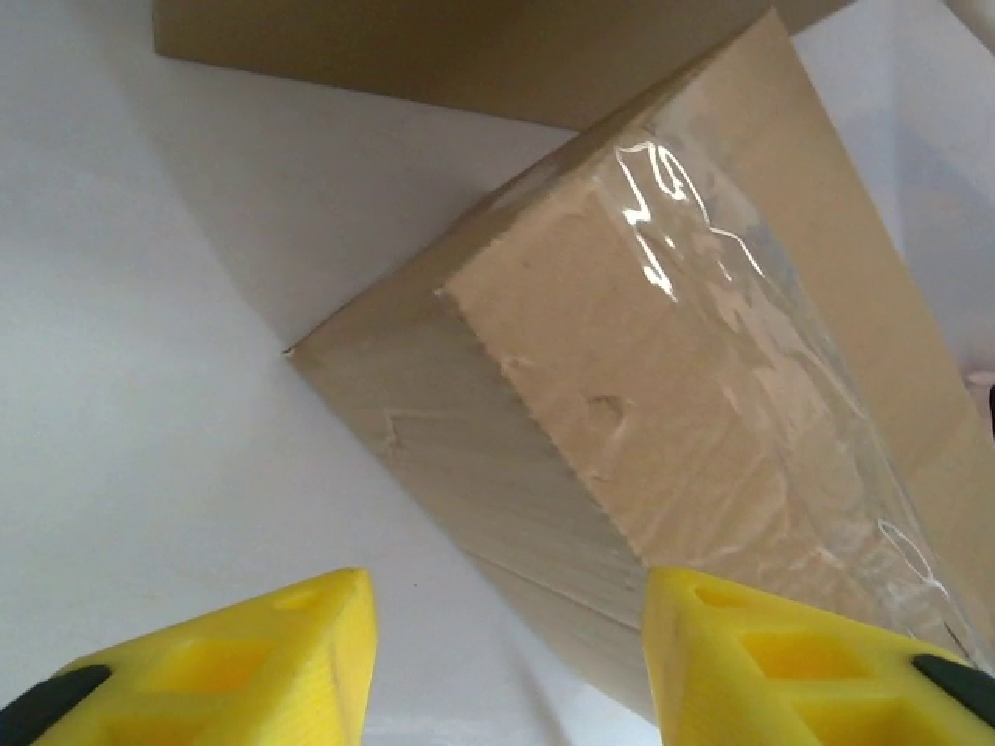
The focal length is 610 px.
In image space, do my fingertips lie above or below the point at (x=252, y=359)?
In the 2D image, the fingertips are below the point at (x=252, y=359).
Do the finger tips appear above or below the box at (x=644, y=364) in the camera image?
The finger tips appear below the box at (x=644, y=364) in the camera image.
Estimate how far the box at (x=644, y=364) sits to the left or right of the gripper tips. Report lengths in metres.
Relative to the jaws, the side-to-side position of the box at (x=644, y=364) is 0.031 m right.
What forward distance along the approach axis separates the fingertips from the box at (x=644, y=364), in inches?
The approach depth from the fingertips to the box at (x=644, y=364) is about 2.2 in.
